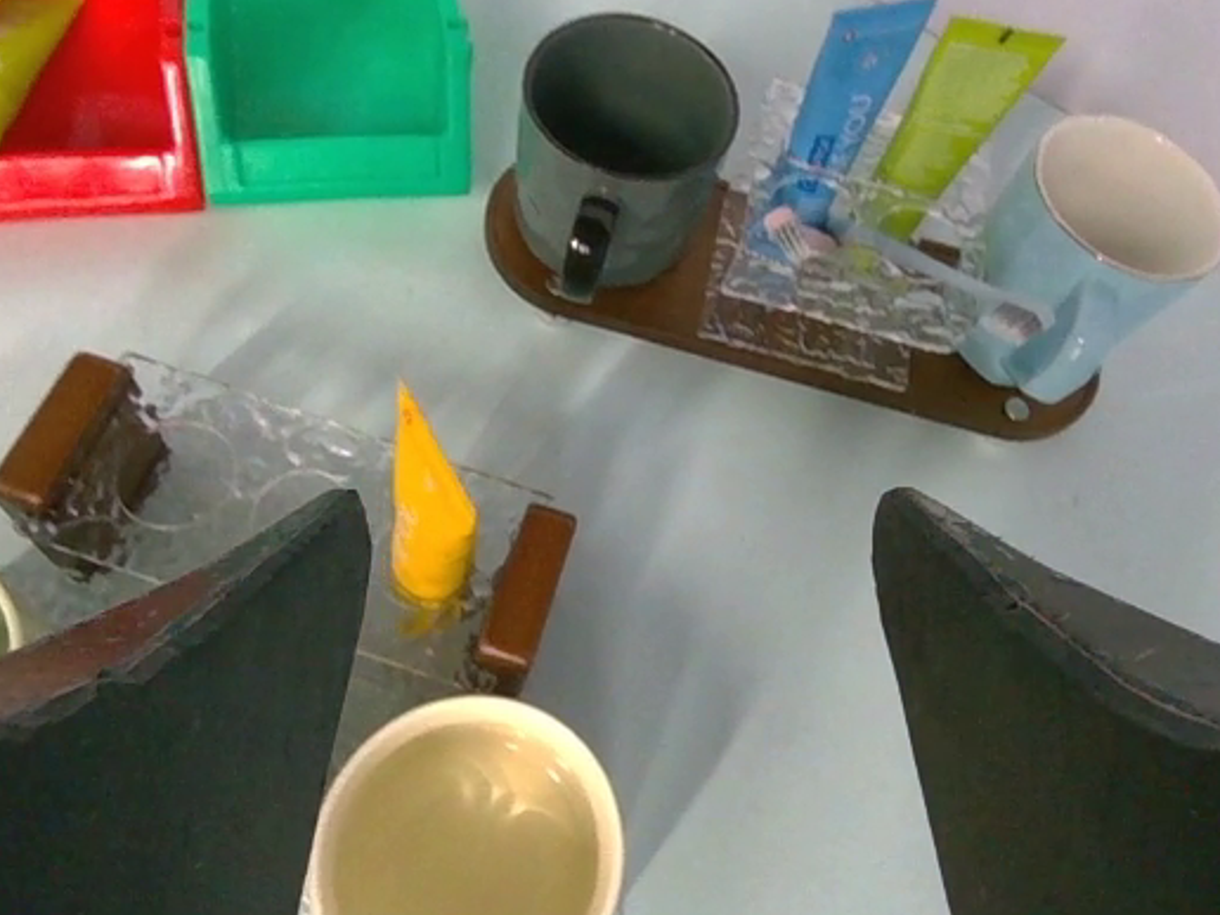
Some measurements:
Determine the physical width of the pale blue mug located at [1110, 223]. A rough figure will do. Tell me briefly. Something like 75mm.
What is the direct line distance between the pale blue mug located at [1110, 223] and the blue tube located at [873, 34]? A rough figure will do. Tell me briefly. Somewhere around 138mm.
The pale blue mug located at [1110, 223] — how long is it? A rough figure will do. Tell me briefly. Estimated 121mm.
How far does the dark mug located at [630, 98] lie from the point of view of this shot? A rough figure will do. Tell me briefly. Estimated at 459mm.
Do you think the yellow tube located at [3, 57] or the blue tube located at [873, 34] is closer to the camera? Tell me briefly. That's the blue tube.
